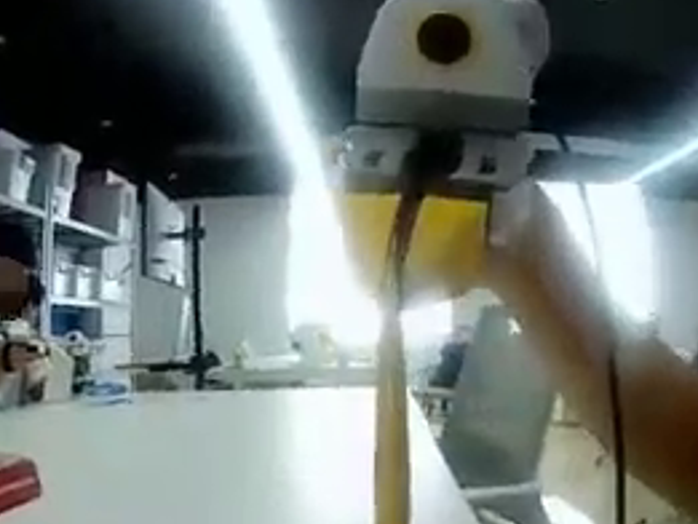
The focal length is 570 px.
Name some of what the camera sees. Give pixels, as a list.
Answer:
- long thin yellow coffee pouch (394,463)

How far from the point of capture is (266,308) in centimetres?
482.8

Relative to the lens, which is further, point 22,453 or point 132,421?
point 132,421

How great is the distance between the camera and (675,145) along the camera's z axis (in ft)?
13.767

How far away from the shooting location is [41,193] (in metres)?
3.393

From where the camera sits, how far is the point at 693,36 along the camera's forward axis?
2.773 m

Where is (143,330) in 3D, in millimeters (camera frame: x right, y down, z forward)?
(-851, 253, 2220)

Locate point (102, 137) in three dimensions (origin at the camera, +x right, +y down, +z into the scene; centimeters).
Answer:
(-216.0, -115.5, 459.4)

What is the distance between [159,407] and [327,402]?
1.573 ft

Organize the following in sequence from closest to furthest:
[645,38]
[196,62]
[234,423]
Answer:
[234,423] < [645,38] < [196,62]

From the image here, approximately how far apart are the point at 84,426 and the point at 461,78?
4.077 ft

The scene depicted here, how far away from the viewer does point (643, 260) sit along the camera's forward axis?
4530 millimetres

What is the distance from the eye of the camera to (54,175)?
3.476 meters

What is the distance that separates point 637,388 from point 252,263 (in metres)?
4.729

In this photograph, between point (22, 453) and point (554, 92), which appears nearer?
point (22, 453)

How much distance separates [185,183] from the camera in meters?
5.139

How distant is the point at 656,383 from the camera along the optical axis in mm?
338

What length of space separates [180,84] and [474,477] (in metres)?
3.617
